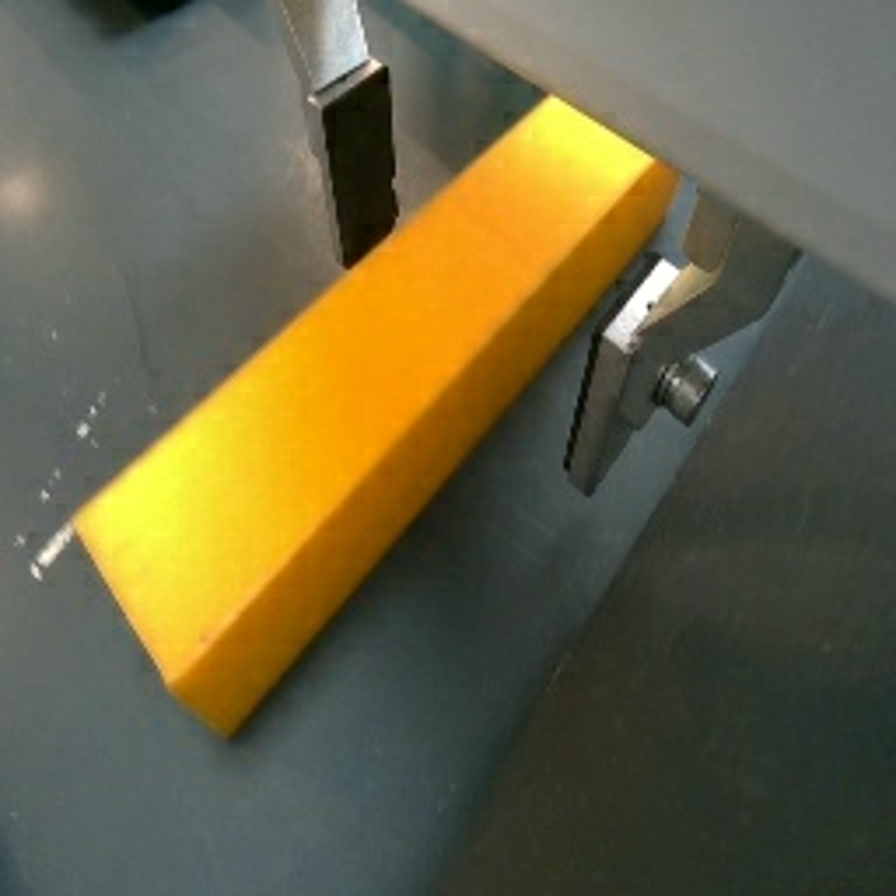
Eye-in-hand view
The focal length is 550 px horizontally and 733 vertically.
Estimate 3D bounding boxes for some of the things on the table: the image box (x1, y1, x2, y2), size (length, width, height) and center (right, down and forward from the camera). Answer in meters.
1. yellow rectangular block: [74, 102, 676, 735], [0.173, 0.042, 0.038], [-0.003, -0.019, 0.154] m

